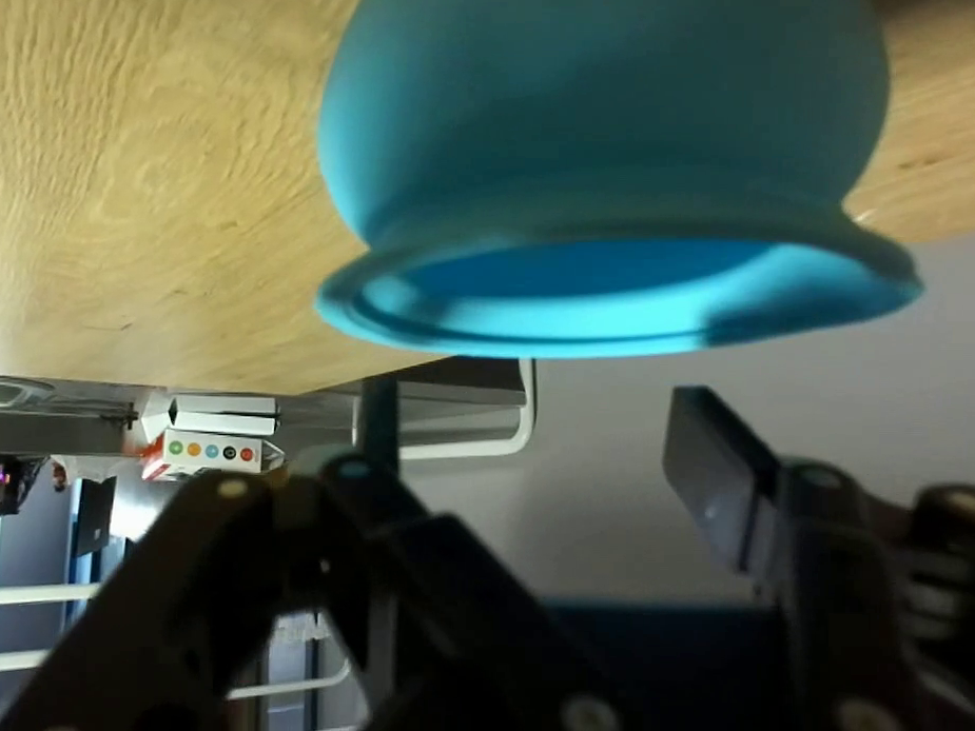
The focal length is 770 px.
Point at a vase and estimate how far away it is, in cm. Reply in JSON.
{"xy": [611, 120], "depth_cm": 10.1}
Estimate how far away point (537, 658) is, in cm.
7.5
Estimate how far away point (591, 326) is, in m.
0.178
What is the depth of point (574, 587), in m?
0.997
